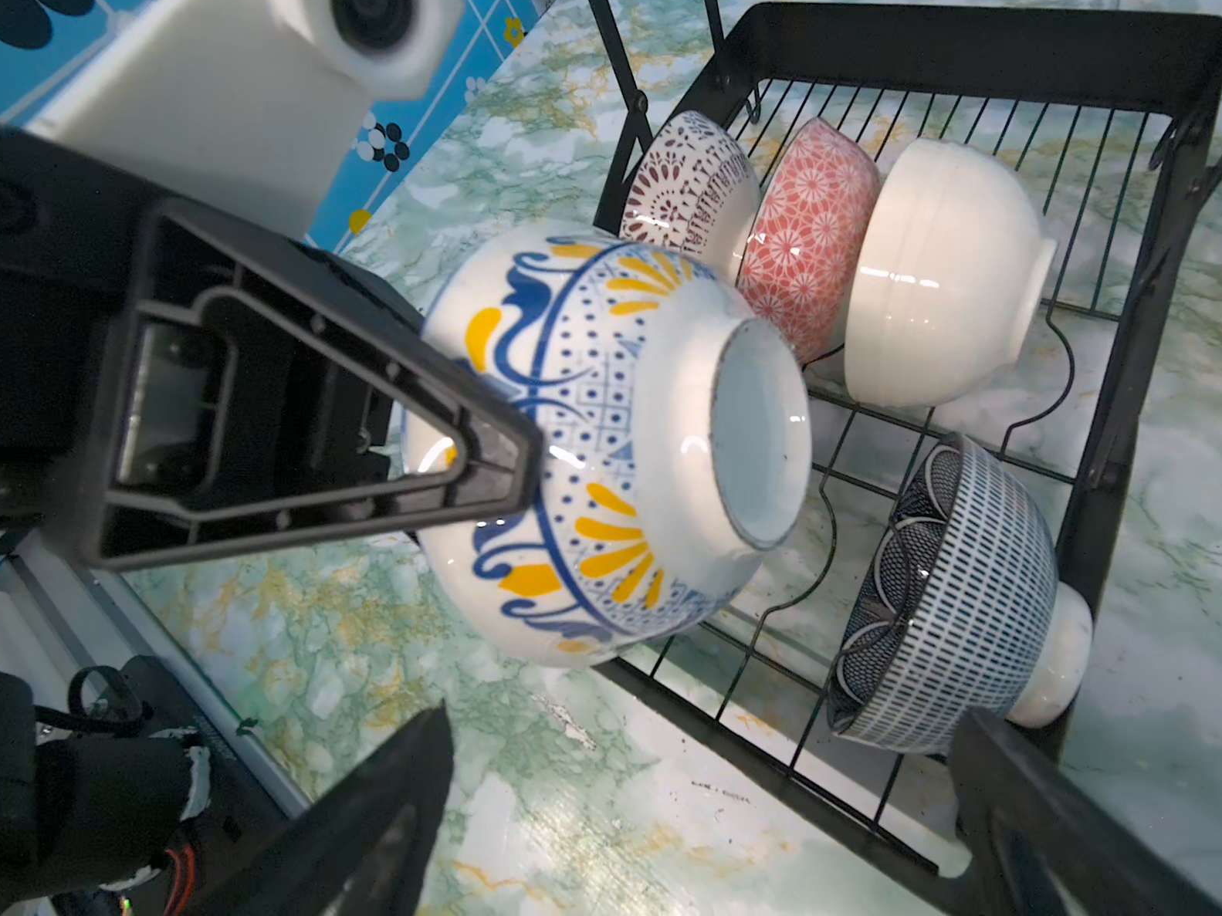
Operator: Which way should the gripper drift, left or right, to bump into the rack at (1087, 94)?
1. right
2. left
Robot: 1
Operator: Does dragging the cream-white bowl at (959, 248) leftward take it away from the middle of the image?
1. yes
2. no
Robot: 2
